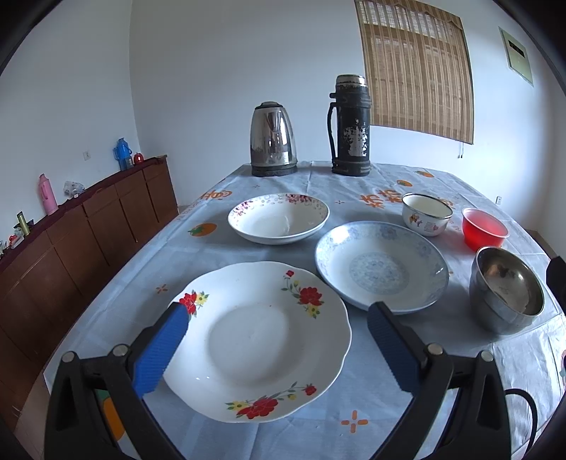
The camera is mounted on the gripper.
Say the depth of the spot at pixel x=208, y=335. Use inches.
about 8 inches
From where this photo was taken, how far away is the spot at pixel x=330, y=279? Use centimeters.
about 23 centimeters
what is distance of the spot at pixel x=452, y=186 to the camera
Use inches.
about 22 inches
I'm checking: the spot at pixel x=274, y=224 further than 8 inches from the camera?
yes
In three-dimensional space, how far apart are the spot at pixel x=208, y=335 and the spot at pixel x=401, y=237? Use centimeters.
about 29 centimeters
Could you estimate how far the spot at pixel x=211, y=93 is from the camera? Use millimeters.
about 1687 millimeters
